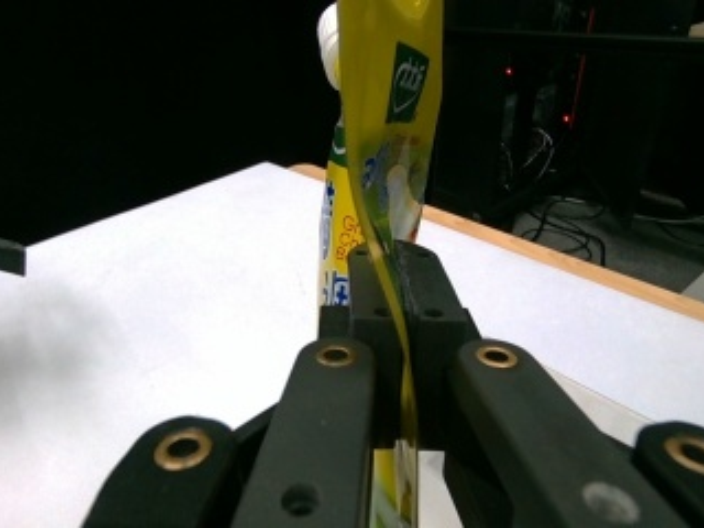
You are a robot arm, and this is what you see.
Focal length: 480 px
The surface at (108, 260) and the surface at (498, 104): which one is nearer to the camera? the surface at (108, 260)
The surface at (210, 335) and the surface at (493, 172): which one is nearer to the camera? the surface at (210, 335)
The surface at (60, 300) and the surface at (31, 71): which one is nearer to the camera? the surface at (60, 300)
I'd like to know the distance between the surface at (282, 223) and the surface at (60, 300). 247 mm
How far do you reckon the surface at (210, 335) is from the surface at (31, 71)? 780 mm
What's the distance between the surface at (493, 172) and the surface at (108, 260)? 1398 mm
